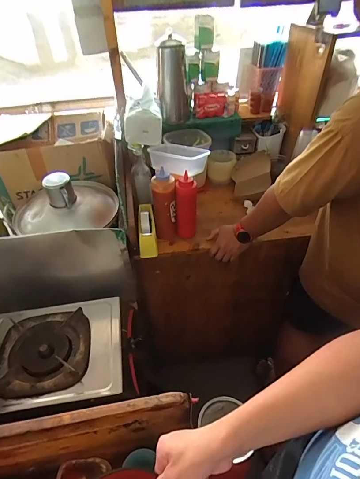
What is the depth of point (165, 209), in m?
0.93
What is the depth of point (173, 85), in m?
1.07
